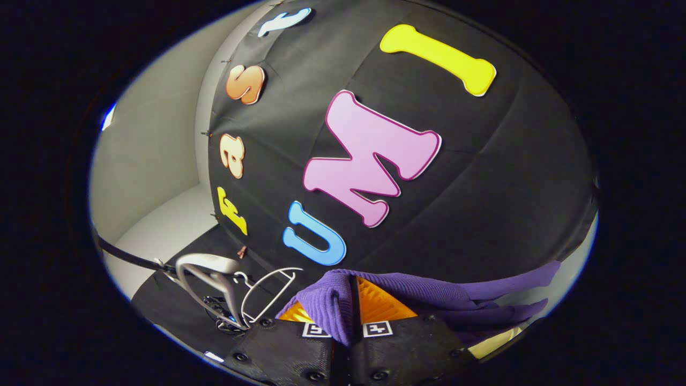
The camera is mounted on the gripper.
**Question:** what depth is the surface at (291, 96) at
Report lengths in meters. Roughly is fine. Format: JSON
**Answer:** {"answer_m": 0.41}

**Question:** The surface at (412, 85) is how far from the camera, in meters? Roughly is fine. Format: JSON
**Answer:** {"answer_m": 0.28}

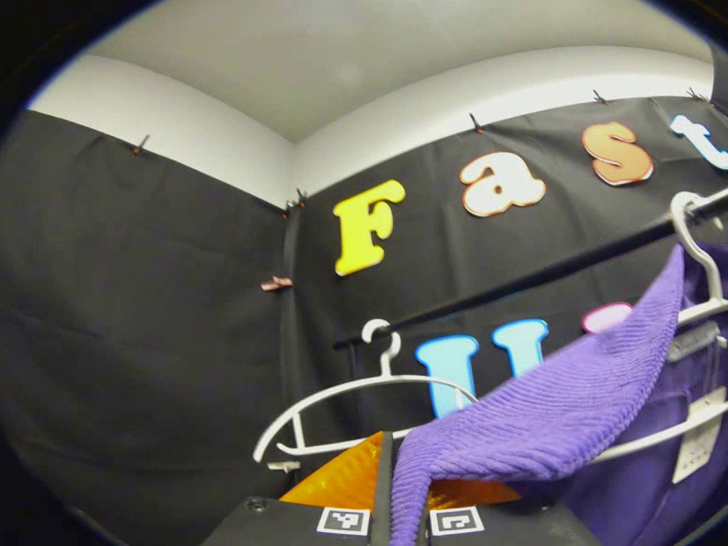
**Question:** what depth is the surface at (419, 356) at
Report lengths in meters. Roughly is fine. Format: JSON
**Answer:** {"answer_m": 0.71}

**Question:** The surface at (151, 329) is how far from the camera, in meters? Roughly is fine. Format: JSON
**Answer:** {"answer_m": 0.64}

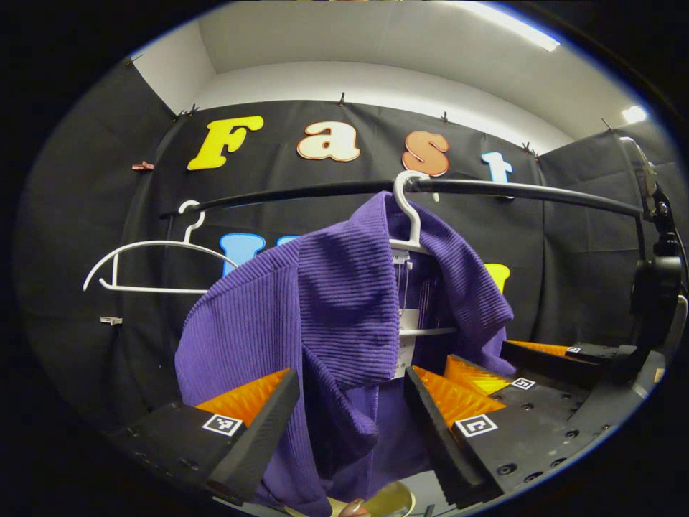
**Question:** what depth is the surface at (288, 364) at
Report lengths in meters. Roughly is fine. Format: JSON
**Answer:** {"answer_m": 0.15}

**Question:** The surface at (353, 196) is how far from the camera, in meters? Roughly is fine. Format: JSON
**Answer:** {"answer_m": 0.75}

